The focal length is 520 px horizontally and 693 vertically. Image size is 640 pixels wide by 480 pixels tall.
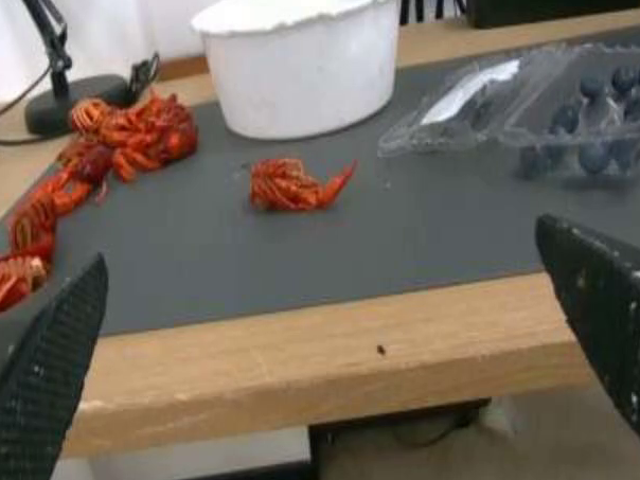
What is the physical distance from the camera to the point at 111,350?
0.931ft

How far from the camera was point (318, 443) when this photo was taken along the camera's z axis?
1210mm

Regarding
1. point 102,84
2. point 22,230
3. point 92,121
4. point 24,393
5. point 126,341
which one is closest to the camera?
point 24,393

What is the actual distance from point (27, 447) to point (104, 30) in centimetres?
83.0

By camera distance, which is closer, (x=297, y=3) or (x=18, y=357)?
(x=18, y=357)

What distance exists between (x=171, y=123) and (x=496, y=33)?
0.468 metres

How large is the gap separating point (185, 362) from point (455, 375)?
135 millimetres

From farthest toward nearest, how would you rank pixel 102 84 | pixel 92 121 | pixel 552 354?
1. pixel 102 84
2. pixel 92 121
3. pixel 552 354

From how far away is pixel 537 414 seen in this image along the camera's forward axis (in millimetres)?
1243

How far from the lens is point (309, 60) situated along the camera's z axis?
0.454 metres

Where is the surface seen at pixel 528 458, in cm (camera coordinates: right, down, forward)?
(43.6, 34.7, 115.9)

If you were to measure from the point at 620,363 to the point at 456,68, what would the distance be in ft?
1.784

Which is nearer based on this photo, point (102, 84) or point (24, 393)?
point (24, 393)

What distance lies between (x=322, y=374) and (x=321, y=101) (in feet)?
0.872

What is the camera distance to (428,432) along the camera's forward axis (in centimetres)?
122.5

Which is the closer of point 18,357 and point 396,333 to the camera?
point 18,357

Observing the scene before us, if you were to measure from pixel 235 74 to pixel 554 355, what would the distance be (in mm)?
330

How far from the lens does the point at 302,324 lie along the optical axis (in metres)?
0.283

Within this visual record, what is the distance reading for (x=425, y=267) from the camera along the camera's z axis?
0.308m

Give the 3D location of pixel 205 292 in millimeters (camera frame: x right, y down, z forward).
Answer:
(-73, 25, 316)

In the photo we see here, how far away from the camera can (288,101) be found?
1.550 ft

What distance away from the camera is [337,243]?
0.341 m

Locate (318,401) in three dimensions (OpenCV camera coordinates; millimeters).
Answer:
(-2, 58, 254)
